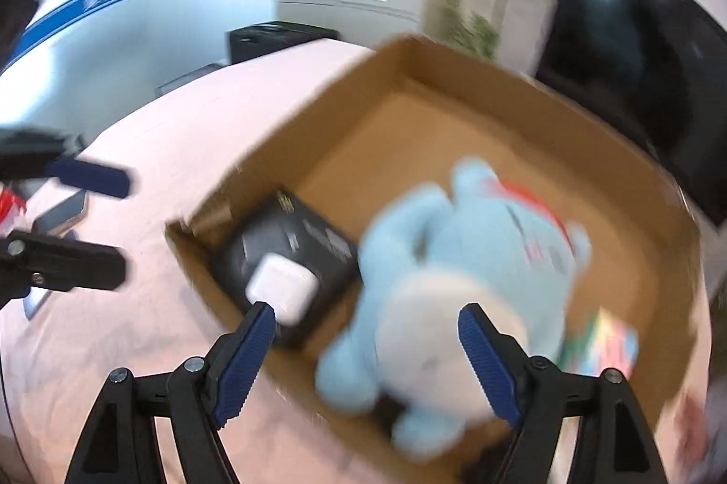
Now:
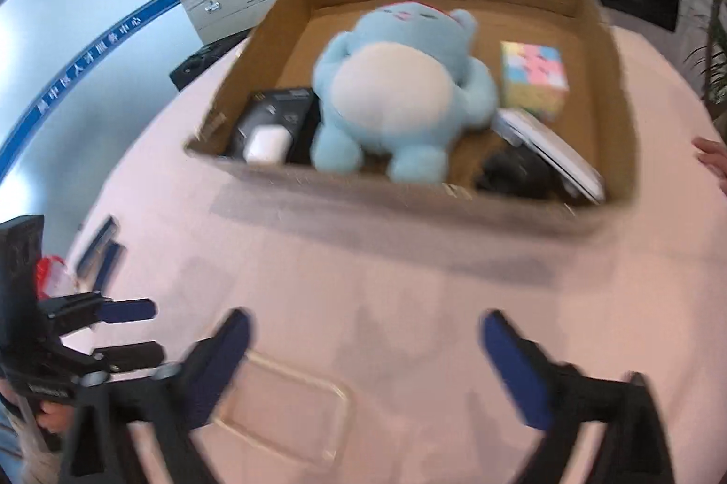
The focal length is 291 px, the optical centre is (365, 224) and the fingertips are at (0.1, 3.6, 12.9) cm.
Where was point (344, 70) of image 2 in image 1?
[410, 294]
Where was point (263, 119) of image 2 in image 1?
[279, 246]
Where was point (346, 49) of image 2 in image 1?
[426, 239]
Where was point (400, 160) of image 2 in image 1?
[414, 419]
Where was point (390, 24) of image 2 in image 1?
[511, 260]
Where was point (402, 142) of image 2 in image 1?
[427, 406]
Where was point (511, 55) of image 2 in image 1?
[598, 340]
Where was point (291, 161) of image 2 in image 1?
[293, 345]
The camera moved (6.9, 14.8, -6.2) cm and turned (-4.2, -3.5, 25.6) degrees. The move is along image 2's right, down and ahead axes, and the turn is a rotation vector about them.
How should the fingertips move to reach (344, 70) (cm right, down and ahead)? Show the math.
In image 1: (410, 294)
Lens distortion: too large to triangulate
Depth ≈ 22.7 cm
Right of the camera ≈ -1.8 cm
Down from the camera ≈ -13.4 cm
Offset = (right, down, depth) − fingertips = (-1.8, -13.4, 22.7) − (0.1, 3.6, 12.9) = (-1.9, -17.0, 9.8) cm
Would closing now pinch that exact spot? no
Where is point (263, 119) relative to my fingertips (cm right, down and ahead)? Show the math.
In image 1: (279, 246)
Lens distortion: too large to triangulate
Depth ≈ 30.4 cm
Right of the camera ≈ -11.7 cm
Down from the camera ≈ -12.0 cm
Offset = (right, down, depth) − fingertips = (-11.7, -12.0, 30.4) − (0.1, 3.6, 12.9) = (-11.8, -15.6, 17.5) cm
Would closing now pinch that exact spot? no
